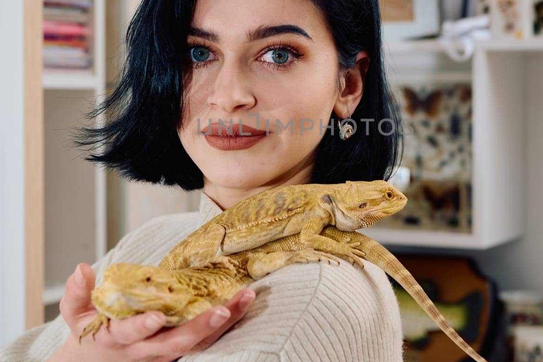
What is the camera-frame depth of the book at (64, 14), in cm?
186.6
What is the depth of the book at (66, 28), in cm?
185.9
